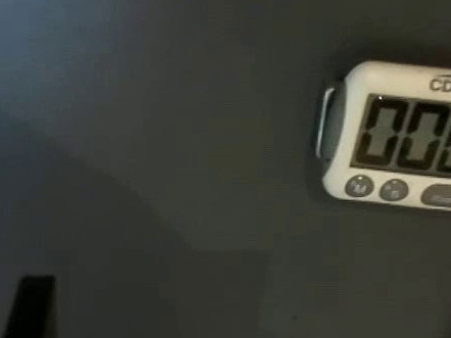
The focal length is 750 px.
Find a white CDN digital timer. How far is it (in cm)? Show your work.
Position in the image: (424, 129)
Edge pixels: (421, 208), (436, 68)
Size in the image = √((436 - 421)² + (208 - 68)²) = 141 px
Actual size ≈ 6.2 cm
Distance from the camera = focal length · actual size / size in the image = 750 · 6.2 / 141 = 33.0 cm
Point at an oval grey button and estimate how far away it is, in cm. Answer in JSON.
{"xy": [443, 195], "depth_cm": 32.5}
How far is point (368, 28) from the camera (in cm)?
31.8
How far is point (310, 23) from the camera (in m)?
0.319
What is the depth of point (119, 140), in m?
0.353
